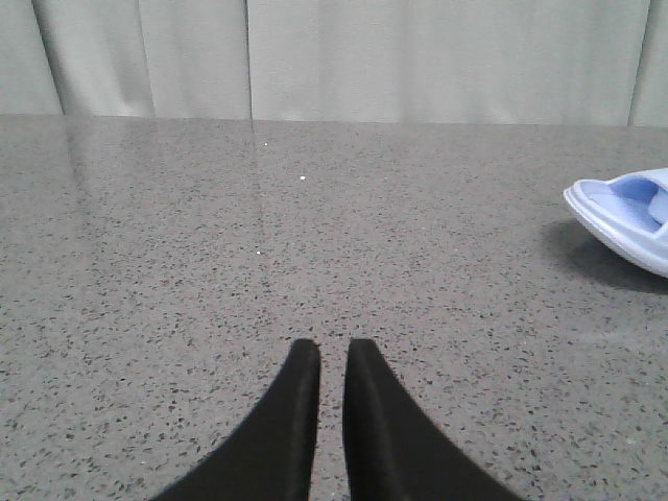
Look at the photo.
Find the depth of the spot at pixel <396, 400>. 8.7 cm.
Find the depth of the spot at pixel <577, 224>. 36.4 cm.
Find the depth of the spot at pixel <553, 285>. 29.3 cm.
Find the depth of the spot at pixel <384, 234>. 35.0 cm.
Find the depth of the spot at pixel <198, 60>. 59.4 cm.
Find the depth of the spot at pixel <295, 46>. 57.9 cm.
